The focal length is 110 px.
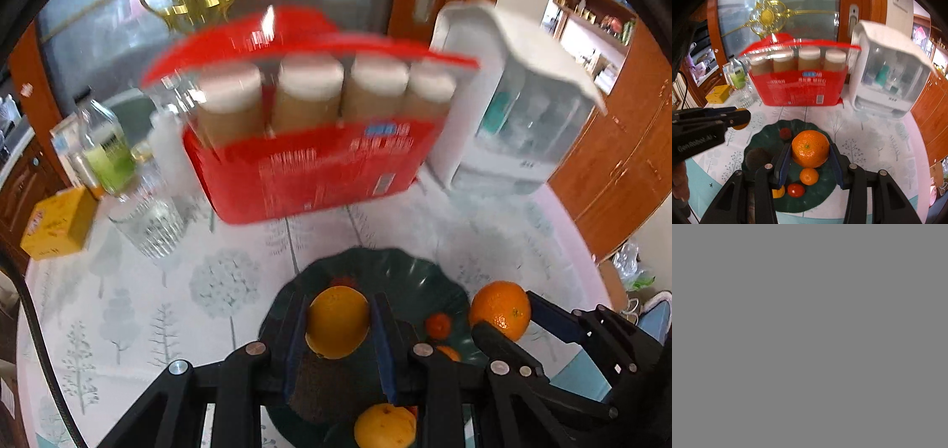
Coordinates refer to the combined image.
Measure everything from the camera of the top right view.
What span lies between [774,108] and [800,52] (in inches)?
8.52

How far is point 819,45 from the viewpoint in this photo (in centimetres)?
20.7

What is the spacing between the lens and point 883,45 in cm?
14.6

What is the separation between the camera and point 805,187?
19.8 centimetres

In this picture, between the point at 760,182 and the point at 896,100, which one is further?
the point at 896,100

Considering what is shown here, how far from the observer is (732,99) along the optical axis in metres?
0.407

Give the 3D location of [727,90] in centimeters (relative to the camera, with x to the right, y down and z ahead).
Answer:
(-43.0, -14.5, 41.3)

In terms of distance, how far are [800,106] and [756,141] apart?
7.41 inches

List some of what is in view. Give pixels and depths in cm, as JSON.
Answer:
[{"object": "small mandarin", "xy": [809, 176], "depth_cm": 19.0}, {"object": "white cabinet-like container", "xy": [886, 72], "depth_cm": 22.5}, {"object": "dark red berry", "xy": [785, 133], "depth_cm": 26.4}, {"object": "brown kiwi", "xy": [757, 157], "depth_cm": 19.2}, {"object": "red tomato", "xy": [795, 190], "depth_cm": 17.8}, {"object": "dark green leaf-shaped plate", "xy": [762, 136], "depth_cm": 26.8}]

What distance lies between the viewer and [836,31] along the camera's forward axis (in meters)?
0.312

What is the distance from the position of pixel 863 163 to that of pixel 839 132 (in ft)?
0.377

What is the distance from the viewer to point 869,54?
0.634 ft

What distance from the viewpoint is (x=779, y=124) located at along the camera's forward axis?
0.290m

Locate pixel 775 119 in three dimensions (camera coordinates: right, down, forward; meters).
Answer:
(-0.112, 0.004, 0.329)

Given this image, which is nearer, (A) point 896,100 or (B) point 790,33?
(A) point 896,100

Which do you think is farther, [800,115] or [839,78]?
[800,115]

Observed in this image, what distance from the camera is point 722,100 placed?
1.248 feet

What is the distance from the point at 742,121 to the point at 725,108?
0.139 feet
